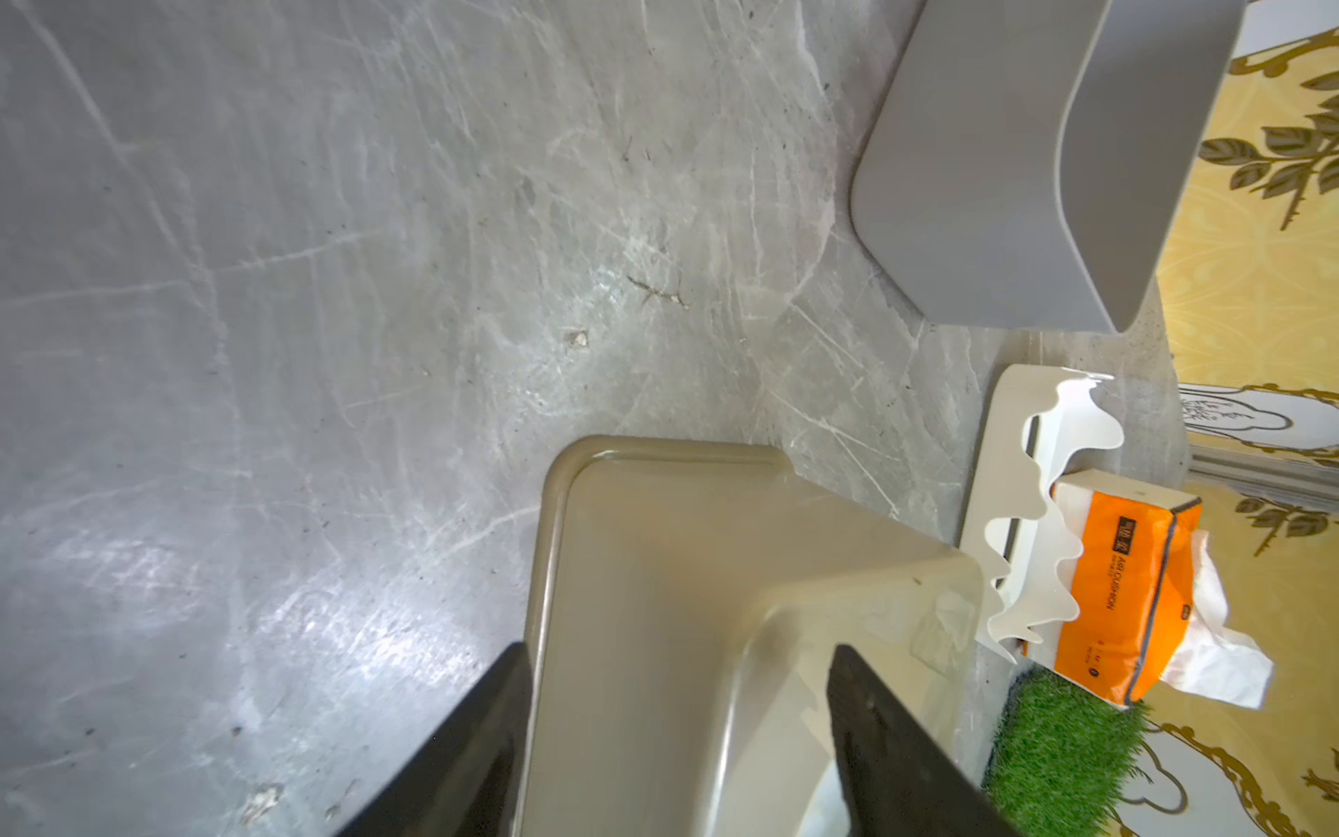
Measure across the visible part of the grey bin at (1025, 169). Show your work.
True size ≈ 14.7 cm
Opposite edges: (889, 91), (1180, 193)
Size in pixels = √((1180 - 889)² + (193 - 91)²) = 308 px
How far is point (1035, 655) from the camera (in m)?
0.412
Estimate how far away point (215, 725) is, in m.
0.130
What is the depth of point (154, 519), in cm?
11.7
